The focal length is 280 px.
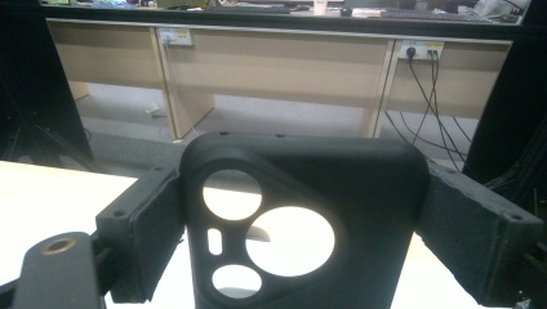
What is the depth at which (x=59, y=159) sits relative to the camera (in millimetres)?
1360

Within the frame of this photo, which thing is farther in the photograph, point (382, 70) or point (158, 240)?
point (382, 70)

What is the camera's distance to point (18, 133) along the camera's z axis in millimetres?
1237

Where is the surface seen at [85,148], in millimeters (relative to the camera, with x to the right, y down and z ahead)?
(-896, -30, 1330)

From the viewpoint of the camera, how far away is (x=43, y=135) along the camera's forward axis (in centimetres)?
128.4

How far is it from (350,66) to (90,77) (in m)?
1.489

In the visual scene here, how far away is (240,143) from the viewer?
0.082 m

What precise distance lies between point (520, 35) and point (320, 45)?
0.742 meters

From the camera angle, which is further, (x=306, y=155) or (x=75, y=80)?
(x=75, y=80)

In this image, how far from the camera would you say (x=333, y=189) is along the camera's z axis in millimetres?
82

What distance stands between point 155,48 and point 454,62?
4.784 feet

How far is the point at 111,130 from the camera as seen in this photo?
1.889 metres

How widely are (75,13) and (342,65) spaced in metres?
1.114

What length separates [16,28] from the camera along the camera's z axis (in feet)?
3.439

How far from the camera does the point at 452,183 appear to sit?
0.079m

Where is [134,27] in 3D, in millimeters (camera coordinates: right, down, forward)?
(-717, -659, 1440)

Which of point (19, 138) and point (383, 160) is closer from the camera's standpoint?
point (383, 160)

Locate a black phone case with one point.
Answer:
[303, 222]
